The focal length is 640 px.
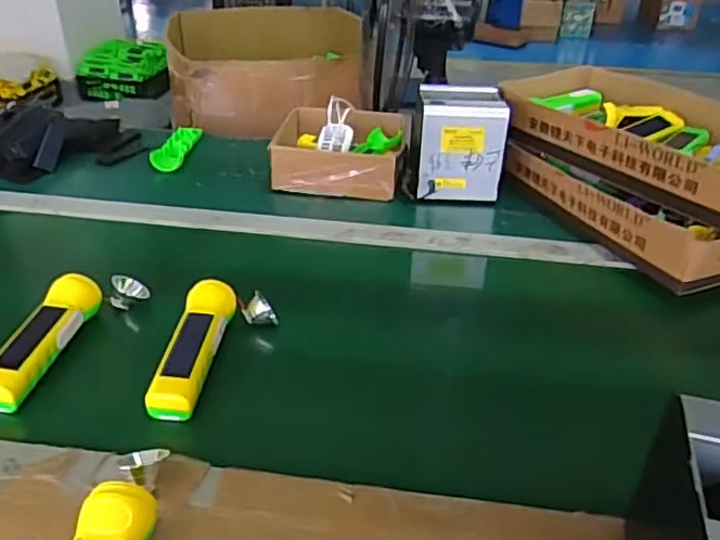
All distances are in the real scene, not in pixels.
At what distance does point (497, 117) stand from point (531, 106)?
0.077m

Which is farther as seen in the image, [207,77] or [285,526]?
[207,77]

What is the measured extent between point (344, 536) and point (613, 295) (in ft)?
1.632

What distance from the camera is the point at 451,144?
918mm

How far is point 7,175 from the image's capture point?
990 mm

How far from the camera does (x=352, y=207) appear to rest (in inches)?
38.56

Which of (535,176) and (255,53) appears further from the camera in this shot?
(255,53)

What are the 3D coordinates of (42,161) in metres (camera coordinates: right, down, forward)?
(-0.498, -0.171, 1.005)

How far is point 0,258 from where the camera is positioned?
1.142 metres

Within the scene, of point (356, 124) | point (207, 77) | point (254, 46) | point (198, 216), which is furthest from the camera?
point (254, 46)

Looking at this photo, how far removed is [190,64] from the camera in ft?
4.734

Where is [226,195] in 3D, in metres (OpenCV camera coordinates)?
(-0.208, -0.116, 0.996)

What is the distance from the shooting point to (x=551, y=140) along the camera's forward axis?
918mm

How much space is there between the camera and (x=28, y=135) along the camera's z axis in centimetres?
100.4

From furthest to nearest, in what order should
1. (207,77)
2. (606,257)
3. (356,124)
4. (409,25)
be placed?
(207,77)
(409,25)
(356,124)
(606,257)

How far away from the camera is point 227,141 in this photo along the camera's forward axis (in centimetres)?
111.8

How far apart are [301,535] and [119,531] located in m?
0.132

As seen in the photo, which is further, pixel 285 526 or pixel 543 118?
pixel 543 118

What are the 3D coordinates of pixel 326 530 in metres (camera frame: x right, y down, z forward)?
(-0.025, 0.201, 0.493)

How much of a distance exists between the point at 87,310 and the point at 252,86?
0.929m

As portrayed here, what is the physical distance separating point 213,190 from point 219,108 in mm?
563

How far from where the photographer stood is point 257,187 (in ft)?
3.290
